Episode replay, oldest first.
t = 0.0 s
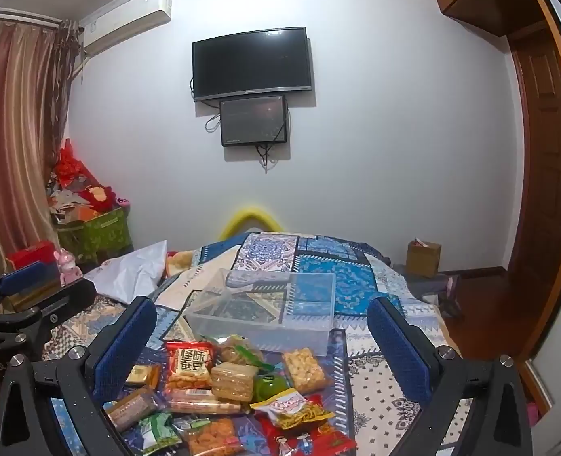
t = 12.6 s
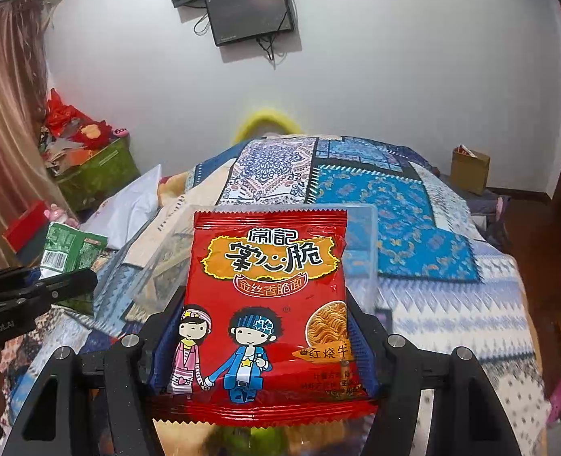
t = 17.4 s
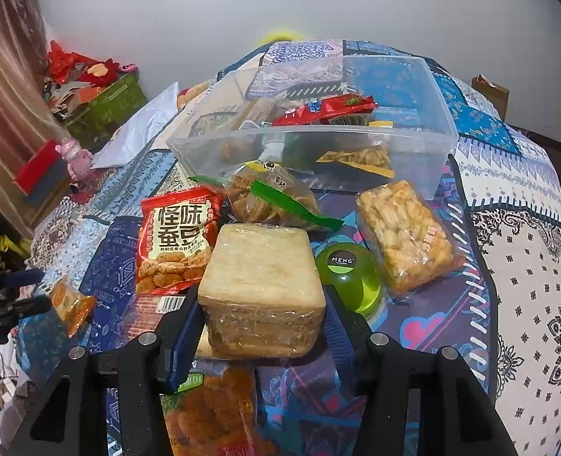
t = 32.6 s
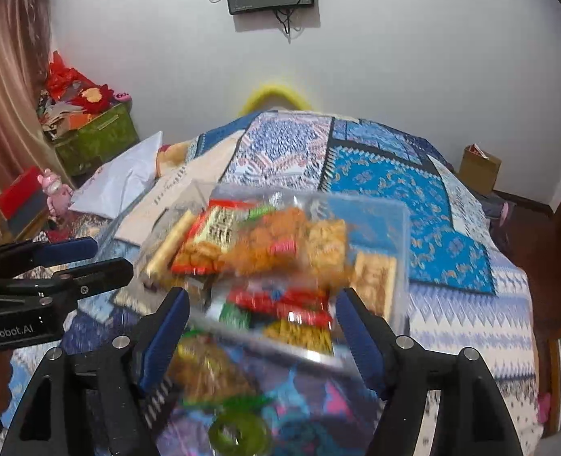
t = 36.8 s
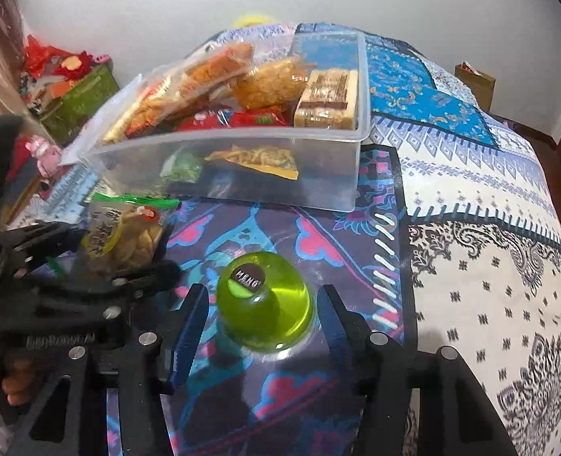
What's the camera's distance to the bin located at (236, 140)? 0.13 meters
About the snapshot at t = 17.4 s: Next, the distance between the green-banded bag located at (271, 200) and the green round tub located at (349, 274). 0.07 meters
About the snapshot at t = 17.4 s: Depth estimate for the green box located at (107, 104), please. 1.09 meters
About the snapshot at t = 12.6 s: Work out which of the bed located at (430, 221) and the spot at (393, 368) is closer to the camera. The spot at (393, 368)
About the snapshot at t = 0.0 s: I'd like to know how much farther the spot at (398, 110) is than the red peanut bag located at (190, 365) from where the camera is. 0.98 meters
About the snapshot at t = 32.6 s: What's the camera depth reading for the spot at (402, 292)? 0.17 meters
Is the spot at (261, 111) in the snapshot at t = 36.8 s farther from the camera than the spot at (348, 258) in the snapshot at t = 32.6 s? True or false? False
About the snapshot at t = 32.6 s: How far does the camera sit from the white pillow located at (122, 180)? 0.73 meters
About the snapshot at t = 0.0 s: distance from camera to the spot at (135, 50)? 1.31 meters
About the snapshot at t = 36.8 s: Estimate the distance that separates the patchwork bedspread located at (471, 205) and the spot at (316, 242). 0.12 meters
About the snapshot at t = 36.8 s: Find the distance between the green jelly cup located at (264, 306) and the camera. 0.10 meters
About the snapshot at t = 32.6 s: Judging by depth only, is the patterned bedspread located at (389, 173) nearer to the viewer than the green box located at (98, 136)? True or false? True
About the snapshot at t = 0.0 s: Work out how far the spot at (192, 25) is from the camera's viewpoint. 1.24 meters
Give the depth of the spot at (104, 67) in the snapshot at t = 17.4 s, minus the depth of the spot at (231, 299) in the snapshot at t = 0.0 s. 0.49 meters
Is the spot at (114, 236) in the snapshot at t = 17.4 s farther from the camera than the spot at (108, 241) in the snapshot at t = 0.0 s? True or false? False
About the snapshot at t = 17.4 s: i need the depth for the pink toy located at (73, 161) 0.72 meters
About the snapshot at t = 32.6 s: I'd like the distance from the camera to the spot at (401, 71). 0.92 meters
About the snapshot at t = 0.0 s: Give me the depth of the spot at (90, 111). 1.47 meters
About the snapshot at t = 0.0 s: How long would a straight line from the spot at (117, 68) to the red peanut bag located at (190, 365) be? 2.12 meters
